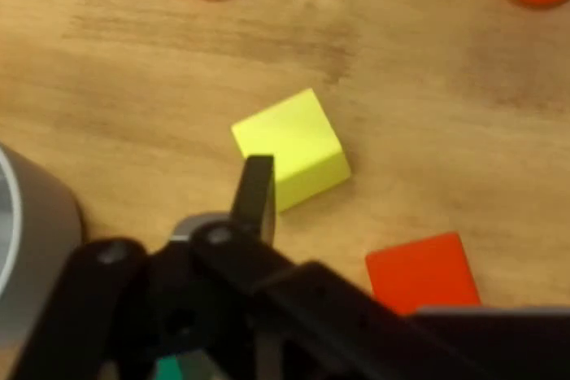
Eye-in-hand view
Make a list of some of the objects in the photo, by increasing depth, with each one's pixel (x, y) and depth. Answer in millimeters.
1. red block: [405, 278], 197 mm
2. yellow block: [310, 159], 217 mm

